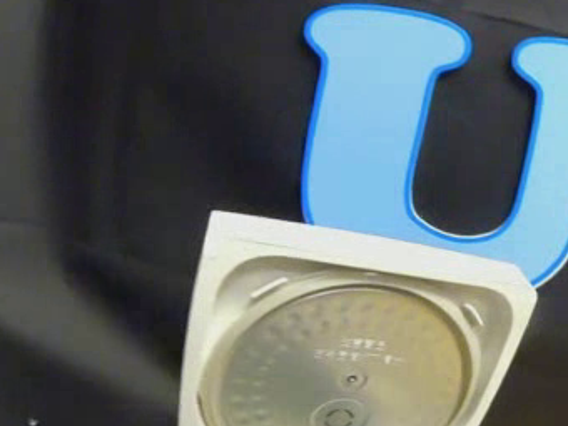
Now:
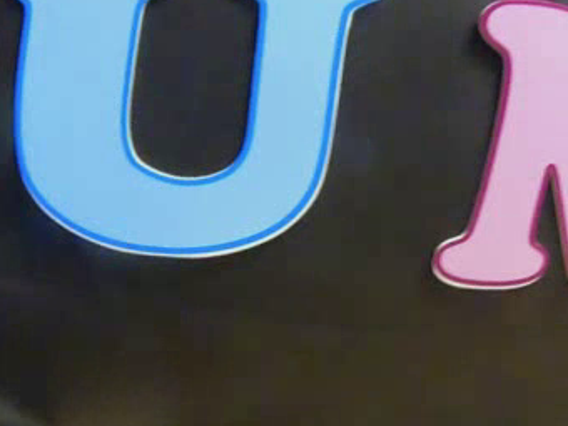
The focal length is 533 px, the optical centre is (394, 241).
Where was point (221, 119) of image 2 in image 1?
[491, 188]
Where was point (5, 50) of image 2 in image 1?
[299, 96]
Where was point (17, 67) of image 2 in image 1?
[311, 115]
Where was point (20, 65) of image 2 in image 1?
[314, 114]
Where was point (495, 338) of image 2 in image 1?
out of view
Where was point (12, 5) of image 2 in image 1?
[308, 56]
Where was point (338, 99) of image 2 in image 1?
out of view
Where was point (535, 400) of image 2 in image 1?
out of view
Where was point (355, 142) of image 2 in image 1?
out of view
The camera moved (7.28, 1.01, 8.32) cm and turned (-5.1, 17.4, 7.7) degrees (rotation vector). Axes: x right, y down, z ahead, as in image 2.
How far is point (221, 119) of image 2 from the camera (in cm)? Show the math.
Same point in image 1: (491, 188)
Lens distortion: too large to triangulate
Depth by eye ~ 41.4 cm
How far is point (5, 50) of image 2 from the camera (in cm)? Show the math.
Same point in image 1: (299, 96)
Lens distortion: too large to triangulate
Depth by eye ~ 35.4 cm
